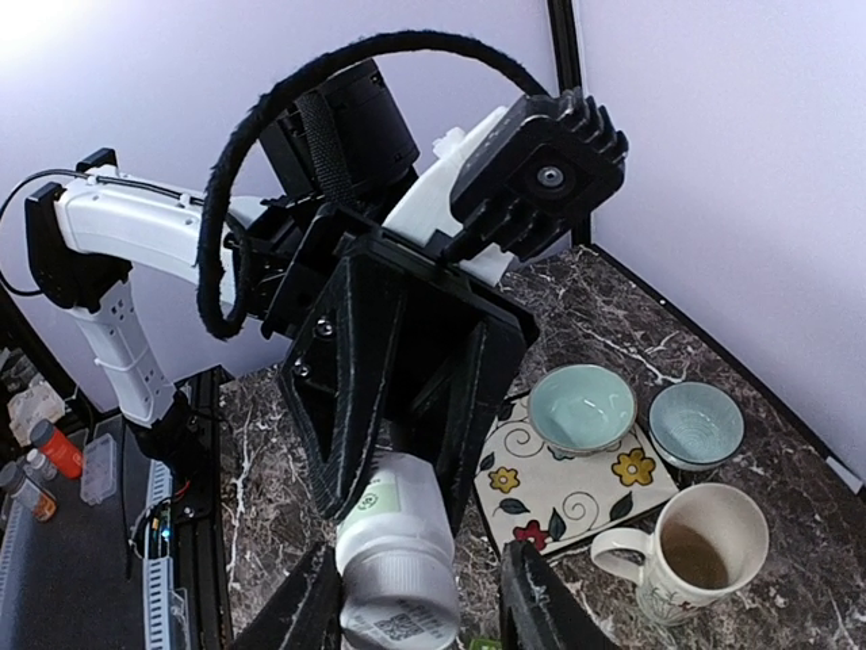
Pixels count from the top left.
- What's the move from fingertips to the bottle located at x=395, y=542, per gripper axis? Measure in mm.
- Left 6 millimetres, up 5 millimetres, forward 2 millimetres.
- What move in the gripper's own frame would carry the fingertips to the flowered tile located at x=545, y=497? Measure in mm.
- Right 134 millimetres, down 280 millimetres, forward 279 millimetres.
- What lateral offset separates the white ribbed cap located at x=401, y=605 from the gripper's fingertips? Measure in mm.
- Left 4 millimetres.
